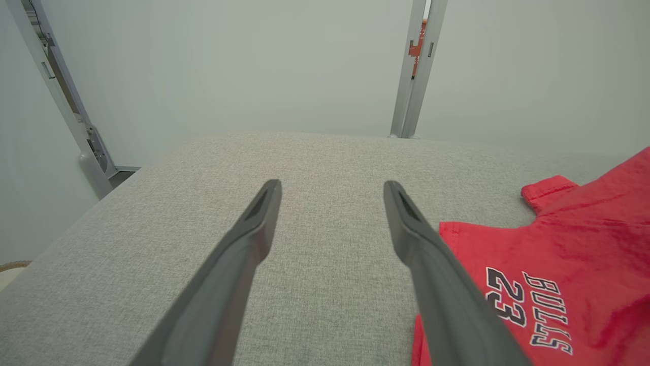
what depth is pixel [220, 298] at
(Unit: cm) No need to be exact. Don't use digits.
six centimetres
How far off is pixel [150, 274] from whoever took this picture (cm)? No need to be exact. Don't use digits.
twenty-one centimetres
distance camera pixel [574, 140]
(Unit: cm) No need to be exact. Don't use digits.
seventy-four centimetres
